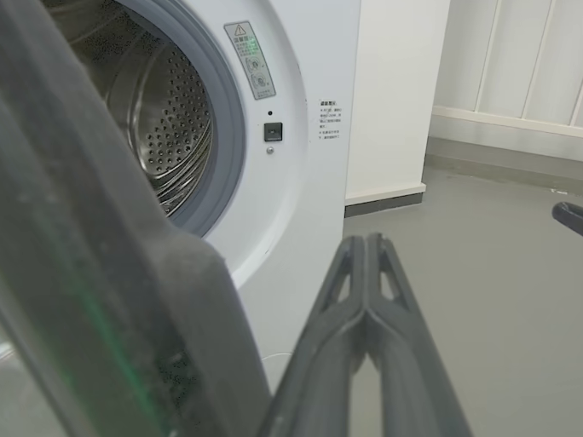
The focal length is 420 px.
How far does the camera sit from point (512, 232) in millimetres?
1254

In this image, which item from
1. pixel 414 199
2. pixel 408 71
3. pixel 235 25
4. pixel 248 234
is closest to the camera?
pixel 235 25

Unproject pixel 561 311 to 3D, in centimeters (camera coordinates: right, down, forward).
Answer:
(64.9, 22.8, 91.4)

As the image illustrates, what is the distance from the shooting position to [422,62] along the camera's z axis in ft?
3.974

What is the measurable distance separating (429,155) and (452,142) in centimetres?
19.2

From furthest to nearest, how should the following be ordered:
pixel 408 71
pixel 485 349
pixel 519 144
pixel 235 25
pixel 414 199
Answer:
pixel 519 144 → pixel 414 199 → pixel 408 71 → pixel 485 349 → pixel 235 25

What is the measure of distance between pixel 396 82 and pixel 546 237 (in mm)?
687

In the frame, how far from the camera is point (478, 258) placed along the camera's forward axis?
112.4 cm

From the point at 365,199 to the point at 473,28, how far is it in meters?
0.928

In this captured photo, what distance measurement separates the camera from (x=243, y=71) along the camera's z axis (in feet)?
1.532

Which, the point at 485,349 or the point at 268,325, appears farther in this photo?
the point at 485,349

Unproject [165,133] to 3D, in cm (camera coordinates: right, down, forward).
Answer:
(-23.5, -16.2, 85.6)

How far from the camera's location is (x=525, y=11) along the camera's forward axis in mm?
1496

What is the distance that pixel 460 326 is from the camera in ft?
2.921

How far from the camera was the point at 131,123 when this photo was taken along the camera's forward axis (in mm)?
821

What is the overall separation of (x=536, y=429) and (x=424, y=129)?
3.086 ft

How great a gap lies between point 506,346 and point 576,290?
33.3 centimetres

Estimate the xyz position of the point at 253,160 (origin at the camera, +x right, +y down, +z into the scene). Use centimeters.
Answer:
(-4.4, -6.9, 51.7)

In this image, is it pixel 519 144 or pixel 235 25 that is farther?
pixel 519 144

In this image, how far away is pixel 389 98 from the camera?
1.225 meters

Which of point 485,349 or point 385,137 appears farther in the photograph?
point 385,137

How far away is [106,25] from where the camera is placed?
73.5 centimetres

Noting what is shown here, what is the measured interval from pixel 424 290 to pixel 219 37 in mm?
778
